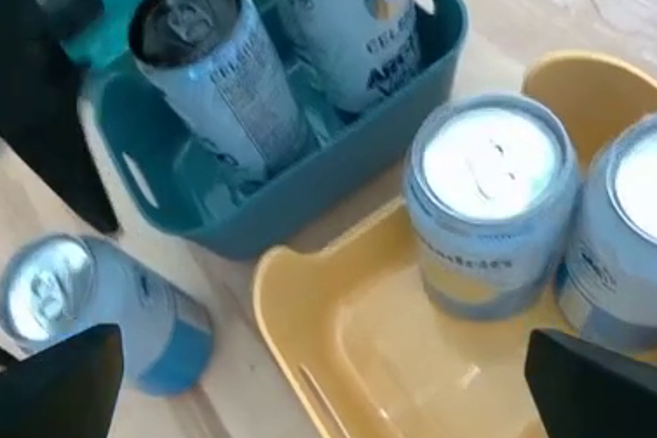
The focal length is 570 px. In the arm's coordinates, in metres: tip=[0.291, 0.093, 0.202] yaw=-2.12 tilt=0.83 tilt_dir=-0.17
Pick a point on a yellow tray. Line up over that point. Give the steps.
Yellow tray: pixel (413, 417)
Where the gripper would land: (446, 428)
Gap right in the picture: about -0.016 m
Gap up in the picture: about 0.005 m
Picture right, in the arm's axes = (cos(yaw), sin(yaw)) = (cos(-2.12), sin(-2.12)) = (-0.522, -0.853)
Picture up, in the arm's axes = (-sin(yaw), cos(yaw)) = (0.853, -0.522)
Move = gap right * picture right + gap up * picture up = -0.016 * (-0.522, -0.853) + 0.005 * (0.853, -0.522) = (0.013, 0.011) m
Target = tip + move = (0.291, 0.093) + (0.013, 0.011) = (0.304, 0.104) m
Length of the move = sqrt(0.013^2 + 0.011^2) = 0.017 m
Lined up before the move (within 0.02 m)? 0.017 < 0.02, so yes
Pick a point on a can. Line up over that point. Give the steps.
Can: pixel (91, 306)
Where the gripper would land: (446, 428)
Gap right in the picture: about -0.133 m
Gap up in the picture: about 0.045 m
Picture right, in the arm's axes = (cos(yaw), sin(yaw)) = (cos(-2.12), sin(-2.12)) = (-0.522, -0.853)
Picture up, in the arm's axes = (-sin(yaw), cos(yaw)) = (0.853, -0.522)
Move = gap right * picture right + gap up * picture up = -0.133 * (-0.522, -0.853) + 0.045 * (0.853, -0.522) = (0.108, 0.090) m
Target = tip + move = (0.291, 0.093) + (0.108, 0.090) = (0.399, 0.183) m
Length of the move = sqrt(0.108^2 + 0.090^2) = 0.141 m
Lined up before the move (within 0.02 m)? 0.141 >= 0.02, so no
